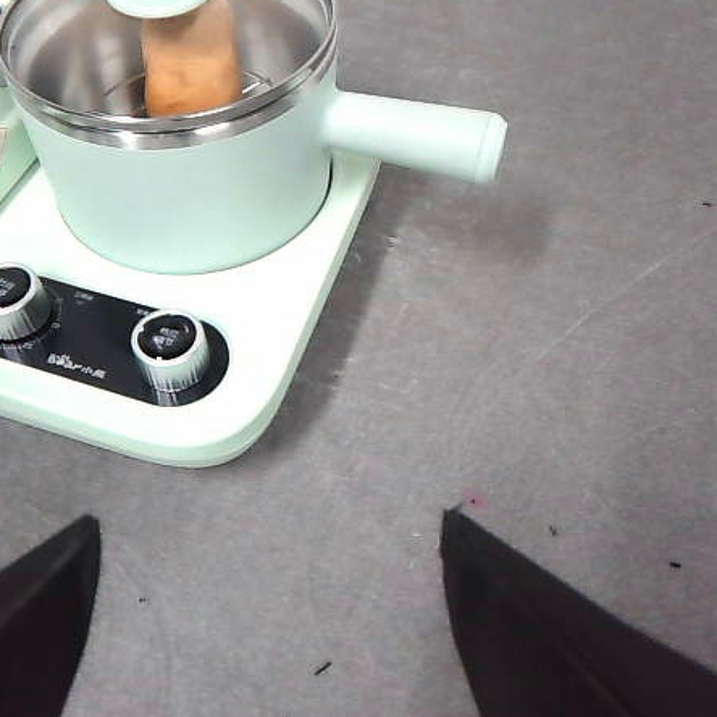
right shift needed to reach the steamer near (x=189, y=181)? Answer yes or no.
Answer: no
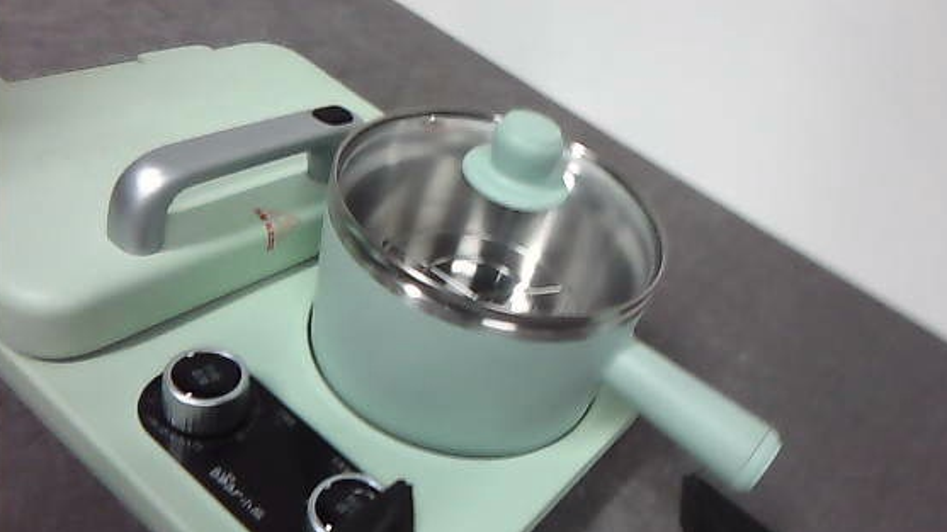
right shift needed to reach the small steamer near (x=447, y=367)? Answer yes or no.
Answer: no
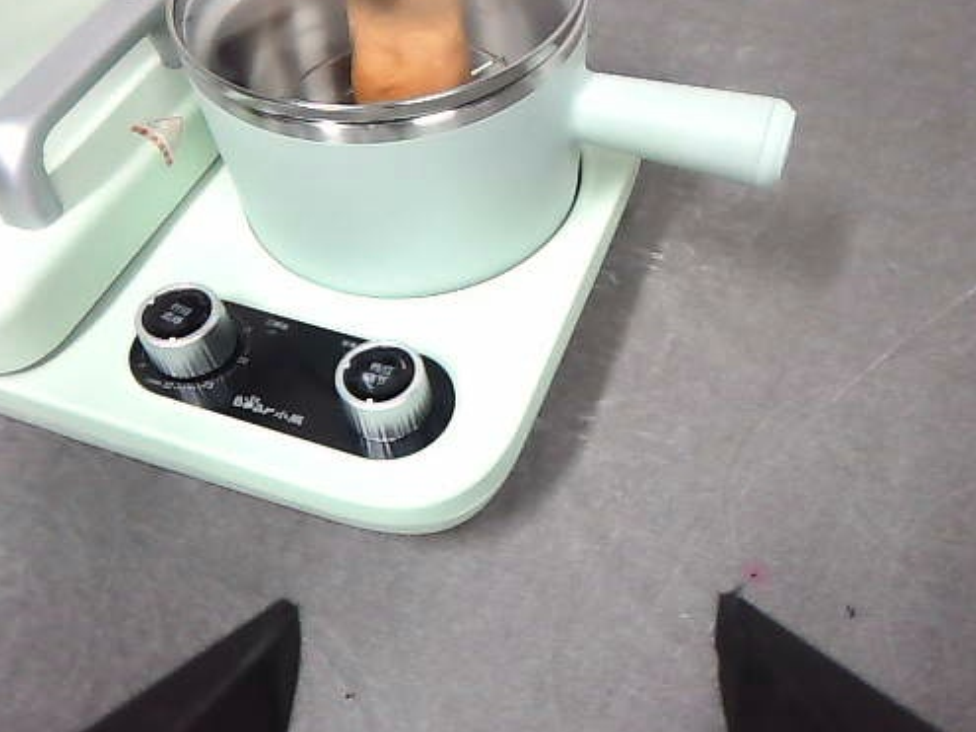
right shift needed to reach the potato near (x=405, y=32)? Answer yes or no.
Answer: no
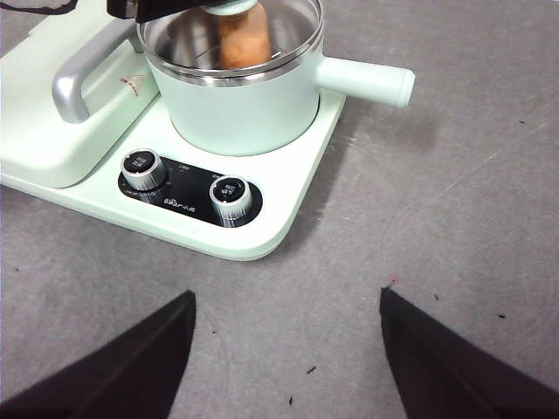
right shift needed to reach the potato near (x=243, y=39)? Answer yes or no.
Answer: no
